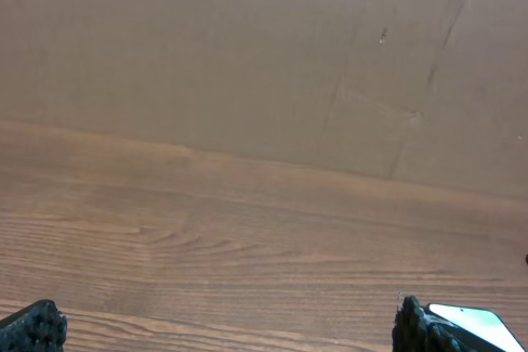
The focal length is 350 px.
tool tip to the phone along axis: 18.5cm
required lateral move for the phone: right
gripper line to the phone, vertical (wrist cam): down by 19.2cm
